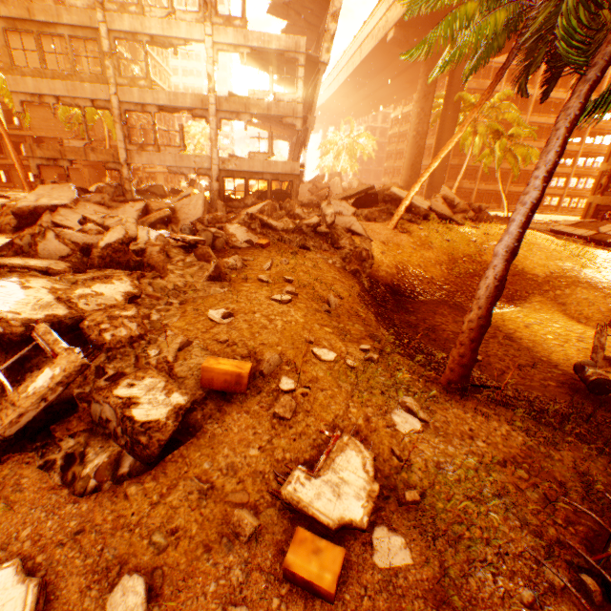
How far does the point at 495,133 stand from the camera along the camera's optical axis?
2658 centimetres

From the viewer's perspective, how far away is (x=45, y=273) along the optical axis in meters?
6.82

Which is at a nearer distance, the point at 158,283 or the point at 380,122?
the point at 158,283

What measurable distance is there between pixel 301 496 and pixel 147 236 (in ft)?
35.4

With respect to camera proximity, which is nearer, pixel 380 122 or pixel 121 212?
pixel 121 212

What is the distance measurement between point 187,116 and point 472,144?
66.0m

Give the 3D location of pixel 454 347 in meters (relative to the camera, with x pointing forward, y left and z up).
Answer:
(6.18, -3.02, -0.86)

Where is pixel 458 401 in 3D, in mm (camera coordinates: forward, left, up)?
(5664, -2841, -1779)

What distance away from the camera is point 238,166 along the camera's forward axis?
59.6 feet

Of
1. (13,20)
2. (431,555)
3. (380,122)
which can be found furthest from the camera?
(380,122)

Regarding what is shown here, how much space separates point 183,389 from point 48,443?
179cm

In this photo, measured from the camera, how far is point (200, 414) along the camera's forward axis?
4426 mm

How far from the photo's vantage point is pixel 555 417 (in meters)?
6.34

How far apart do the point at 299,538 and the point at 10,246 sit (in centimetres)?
919

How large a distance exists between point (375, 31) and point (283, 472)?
131ft

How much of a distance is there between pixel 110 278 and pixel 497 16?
1275cm

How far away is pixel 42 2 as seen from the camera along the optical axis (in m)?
30.7

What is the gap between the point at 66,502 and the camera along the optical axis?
3.42m

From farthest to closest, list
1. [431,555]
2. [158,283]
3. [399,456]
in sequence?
[158,283] > [399,456] > [431,555]

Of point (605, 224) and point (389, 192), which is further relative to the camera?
point (605, 224)

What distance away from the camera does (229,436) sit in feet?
13.9

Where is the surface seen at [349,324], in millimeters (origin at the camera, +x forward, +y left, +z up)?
(8047, -1169, -490)

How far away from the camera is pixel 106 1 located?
48.3 ft
